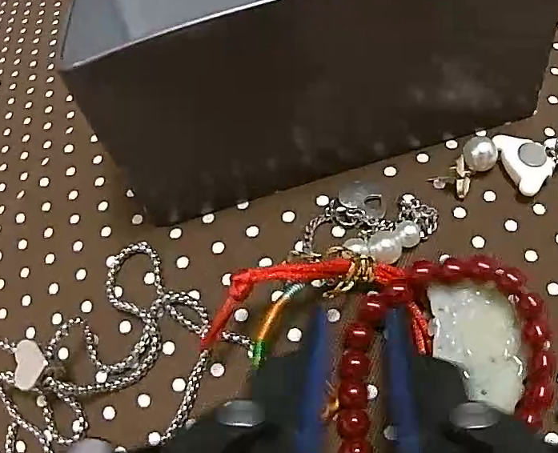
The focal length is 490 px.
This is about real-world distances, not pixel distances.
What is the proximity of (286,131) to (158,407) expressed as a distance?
84 mm

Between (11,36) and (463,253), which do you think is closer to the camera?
(463,253)

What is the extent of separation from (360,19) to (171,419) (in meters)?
0.113

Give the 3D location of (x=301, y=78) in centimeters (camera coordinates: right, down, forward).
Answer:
(0.5, -3.8, 12.2)

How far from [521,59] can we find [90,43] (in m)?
0.130

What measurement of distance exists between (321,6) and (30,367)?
0.119 m

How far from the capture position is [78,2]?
0.126m

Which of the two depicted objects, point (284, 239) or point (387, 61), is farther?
point (284, 239)

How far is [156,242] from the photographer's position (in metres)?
0.155

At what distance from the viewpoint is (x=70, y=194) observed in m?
0.174

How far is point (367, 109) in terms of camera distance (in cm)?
13.6

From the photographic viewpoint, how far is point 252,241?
149 millimetres

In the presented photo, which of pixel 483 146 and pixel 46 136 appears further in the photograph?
pixel 46 136

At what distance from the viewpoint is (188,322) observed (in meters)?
0.137

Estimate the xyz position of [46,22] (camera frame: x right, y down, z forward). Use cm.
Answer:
(-14.2, -11.6, 25.2)

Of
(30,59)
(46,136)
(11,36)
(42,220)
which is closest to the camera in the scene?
(42,220)

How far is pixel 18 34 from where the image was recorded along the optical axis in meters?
0.253

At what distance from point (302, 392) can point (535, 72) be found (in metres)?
0.124

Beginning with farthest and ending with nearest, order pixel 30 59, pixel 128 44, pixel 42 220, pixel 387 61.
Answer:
pixel 30 59, pixel 42 220, pixel 387 61, pixel 128 44

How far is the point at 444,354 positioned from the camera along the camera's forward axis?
0.112 meters

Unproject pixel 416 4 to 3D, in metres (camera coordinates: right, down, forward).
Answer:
(0.033, -0.055, 0.109)

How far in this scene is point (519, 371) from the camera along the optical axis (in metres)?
0.106

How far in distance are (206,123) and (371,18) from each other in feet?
0.164
